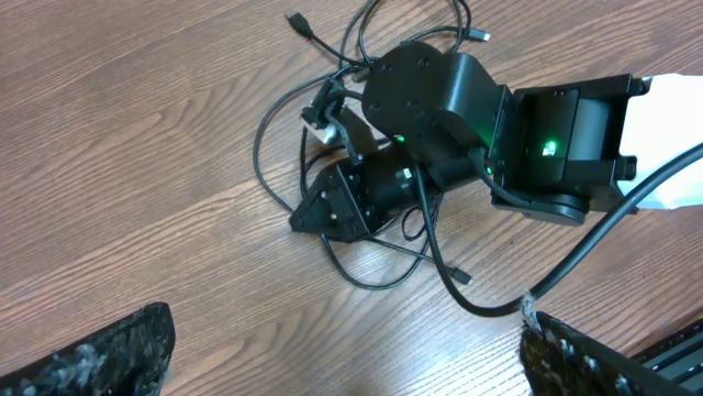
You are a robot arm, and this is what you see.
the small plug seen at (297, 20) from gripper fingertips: 43.4 centimetres
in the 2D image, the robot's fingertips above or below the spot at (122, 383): above
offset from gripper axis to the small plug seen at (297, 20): 6.9 centimetres to the left; 7.6 centimetres up
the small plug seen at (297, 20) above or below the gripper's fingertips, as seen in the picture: above
